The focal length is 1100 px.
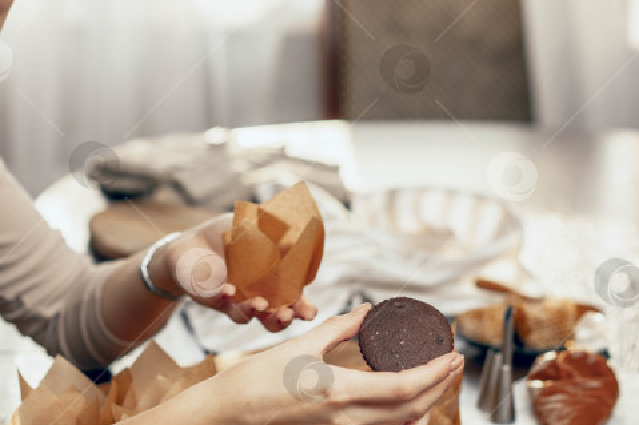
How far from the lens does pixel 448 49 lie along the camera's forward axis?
9.73 feet

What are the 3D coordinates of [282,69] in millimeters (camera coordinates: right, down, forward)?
(-134, -513, 3939)

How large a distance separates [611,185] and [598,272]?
0.51 m

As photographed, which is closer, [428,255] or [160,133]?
[428,255]

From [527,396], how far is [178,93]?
111 inches

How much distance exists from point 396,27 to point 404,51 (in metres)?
0.11

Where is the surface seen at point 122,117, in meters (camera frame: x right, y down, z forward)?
(-0.70, -0.33, 3.85)

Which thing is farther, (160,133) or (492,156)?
(160,133)

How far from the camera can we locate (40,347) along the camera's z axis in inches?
55.2

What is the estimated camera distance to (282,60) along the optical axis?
3.93 metres

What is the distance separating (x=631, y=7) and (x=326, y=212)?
8.94 feet

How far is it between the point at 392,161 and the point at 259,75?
69.0 inches

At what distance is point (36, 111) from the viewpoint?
3785 mm

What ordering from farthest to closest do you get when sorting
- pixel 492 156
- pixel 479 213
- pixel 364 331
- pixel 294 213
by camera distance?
pixel 492 156 → pixel 479 213 → pixel 294 213 → pixel 364 331

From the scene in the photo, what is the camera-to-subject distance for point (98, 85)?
12.6ft

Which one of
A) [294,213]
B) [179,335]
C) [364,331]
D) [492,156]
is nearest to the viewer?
[364,331]

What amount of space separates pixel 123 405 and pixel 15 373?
32 centimetres

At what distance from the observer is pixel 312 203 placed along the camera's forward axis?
3.54 ft

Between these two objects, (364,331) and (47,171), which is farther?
(47,171)

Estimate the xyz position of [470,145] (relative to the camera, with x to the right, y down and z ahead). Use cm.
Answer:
(32, -14, 237)

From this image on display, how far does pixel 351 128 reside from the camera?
253cm

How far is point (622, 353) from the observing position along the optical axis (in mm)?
1351

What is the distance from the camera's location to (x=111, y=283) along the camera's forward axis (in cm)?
131
